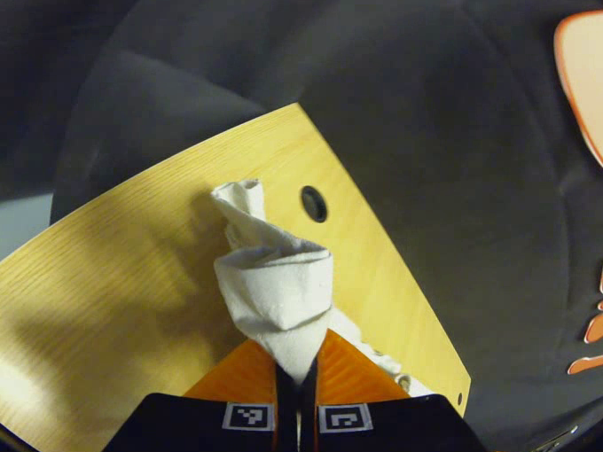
I'm trying to figure out if the spot at pixel 276,377 or the spot at pixel 422,183 is closer to the camera. Which?
The spot at pixel 276,377
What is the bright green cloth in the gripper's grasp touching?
The cloth in the gripper's grasp is white, not green, and it hangs over a light wooden board.
Looking at this photo, would you say the spot at pixel 379,300 is nearer to the camera than the spot at pixel 225,175? Write 1 for yes and 0 for no.
0
the point located at 103,284 or the spot at pixel 364,167 nearer to camera
The point located at 103,284
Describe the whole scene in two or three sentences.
A gripper with orange fingers and black-and-white square markers holds a crumpled white cloth. Beneath it is a light wooden-looking board with a dark round hole, set against a dark, slightly wrinkled surface. Some orange-edged shapes are partly visible along the right side.
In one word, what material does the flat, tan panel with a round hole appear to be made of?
Wood
